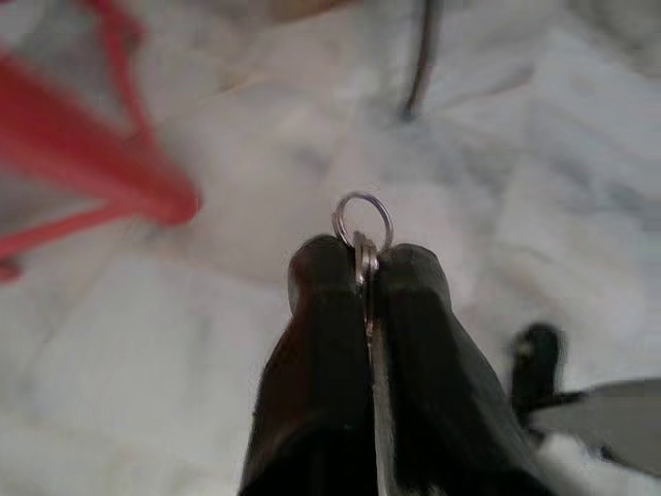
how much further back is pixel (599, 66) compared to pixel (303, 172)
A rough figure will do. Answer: Something like 13 cm.
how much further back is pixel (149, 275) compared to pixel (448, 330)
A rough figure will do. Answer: Something like 57 cm.
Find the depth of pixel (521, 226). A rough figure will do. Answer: Roughly 65 cm from the viewpoint.
